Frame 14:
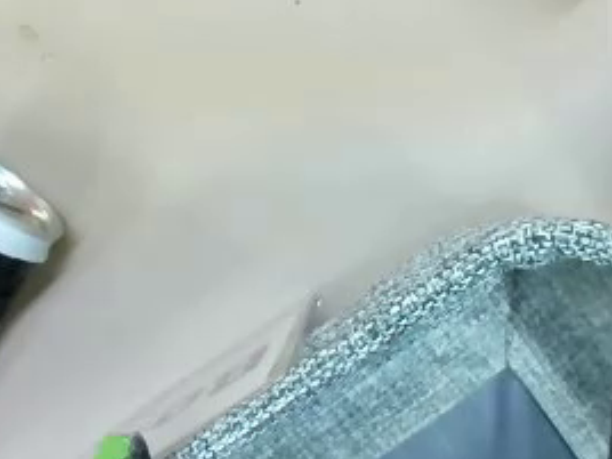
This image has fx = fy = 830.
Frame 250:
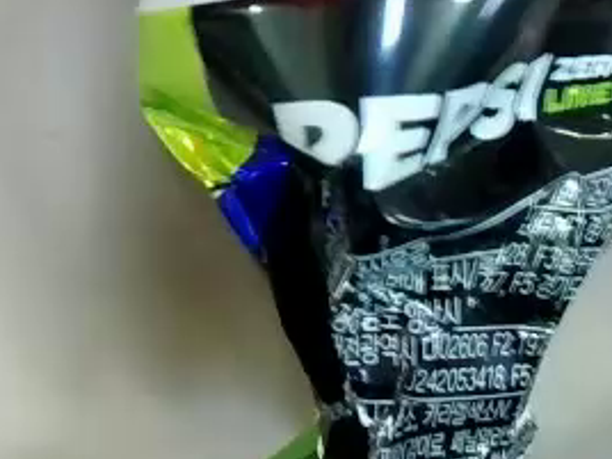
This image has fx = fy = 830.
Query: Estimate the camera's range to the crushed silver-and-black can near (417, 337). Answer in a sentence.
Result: The crushed silver-and-black can near (417, 337) sits 89 mm from the camera.
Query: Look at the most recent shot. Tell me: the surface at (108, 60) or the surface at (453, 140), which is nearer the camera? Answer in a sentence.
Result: When the surface at (108, 60) and the surface at (453, 140) are compared by distance to the camera, the closer is the surface at (453, 140).
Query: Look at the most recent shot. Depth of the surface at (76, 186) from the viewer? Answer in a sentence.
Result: The estimated depth of the surface at (76, 186) from the camera is 132 mm.
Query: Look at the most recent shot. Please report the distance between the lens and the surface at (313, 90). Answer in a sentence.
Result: The range from the camera to the surface at (313, 90) is 79 mm.
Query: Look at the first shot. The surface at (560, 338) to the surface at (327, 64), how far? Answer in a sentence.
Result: Measured in 3D, the distance from the surface at (560, 338) to the surface at (327, 64) is 110 mm.
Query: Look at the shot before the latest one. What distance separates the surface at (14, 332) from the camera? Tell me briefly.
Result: The depth of the surface at (14, 332) is 270 mm.
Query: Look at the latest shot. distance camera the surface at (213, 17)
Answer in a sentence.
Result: The camera is separated from the surface at (213, 17) by 80 mm.
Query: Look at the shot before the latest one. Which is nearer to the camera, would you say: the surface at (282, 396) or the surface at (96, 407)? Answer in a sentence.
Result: Of the surface at (282, 396) and the surface at (96, 407), the shallower in depth is the surface at (282, 396).
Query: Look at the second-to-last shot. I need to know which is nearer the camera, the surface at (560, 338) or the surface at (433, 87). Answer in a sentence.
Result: Comparing the surface at (560, 338) and the surface at (433, 87), the smaller distance from the camera belongs to the surface at (560, 338).
